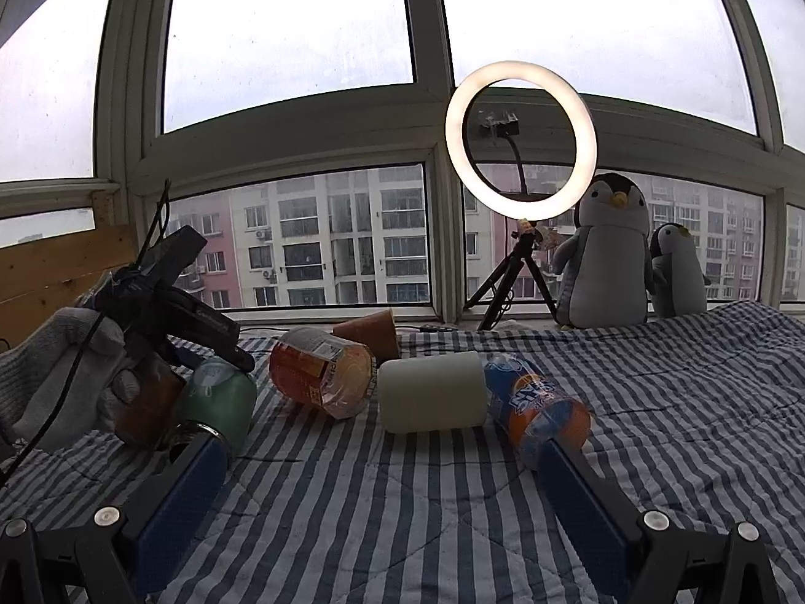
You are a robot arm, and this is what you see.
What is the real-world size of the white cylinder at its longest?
roughly 98 mm
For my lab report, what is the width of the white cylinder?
roughly 69 mm
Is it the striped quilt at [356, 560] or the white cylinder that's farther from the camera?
the white cylinder
